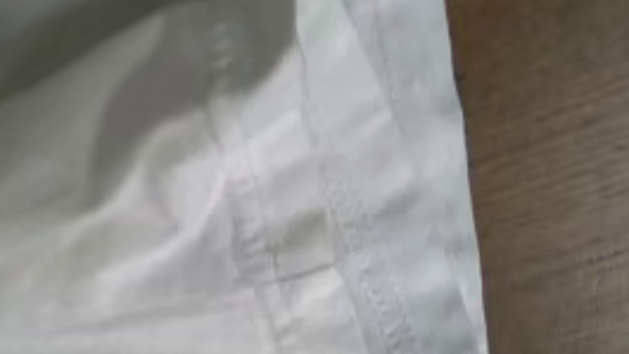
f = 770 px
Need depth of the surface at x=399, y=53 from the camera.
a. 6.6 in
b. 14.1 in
a
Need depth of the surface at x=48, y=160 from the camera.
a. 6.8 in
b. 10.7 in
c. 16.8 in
a
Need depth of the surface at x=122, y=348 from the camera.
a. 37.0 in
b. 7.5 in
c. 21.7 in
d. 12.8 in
b
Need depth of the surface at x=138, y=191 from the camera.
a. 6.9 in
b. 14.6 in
a
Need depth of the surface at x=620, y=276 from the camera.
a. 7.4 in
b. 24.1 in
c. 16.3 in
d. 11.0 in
a
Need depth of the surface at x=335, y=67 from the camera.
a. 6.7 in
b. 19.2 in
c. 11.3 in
a
